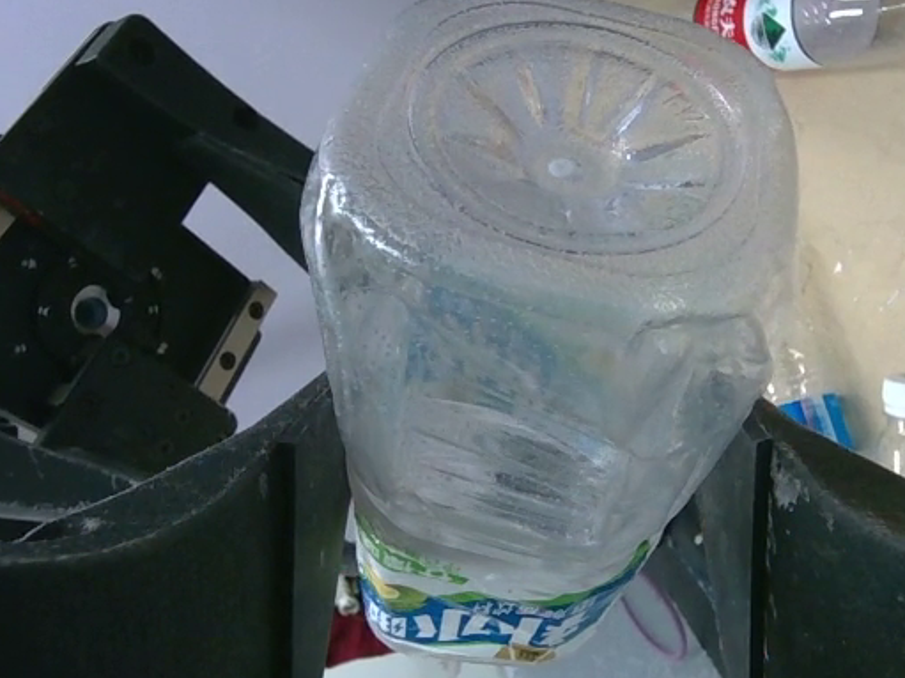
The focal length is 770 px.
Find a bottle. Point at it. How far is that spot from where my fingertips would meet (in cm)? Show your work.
Where the fingertips would meet: pixel (525, 375), depth: about 15.0 cm
Bottle: pixel (548, 213), depth: about 9.3 cm
Ahead = object depth - fingertip depth = 9.3 - 15.0 = -5.7 cm
Right of the fingertips: about 0.3 cm
Down from the fingertips: about -2.6 cm
Straight-line distance = sqrt(ahead^2 + right^2 + down^2) = sqrt((-5.7)^2 + 0.3^2 + (-2.6)^2) = 6.3 cm
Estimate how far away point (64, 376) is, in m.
0.21
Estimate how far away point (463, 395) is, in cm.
9.7
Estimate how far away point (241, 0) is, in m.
0.67
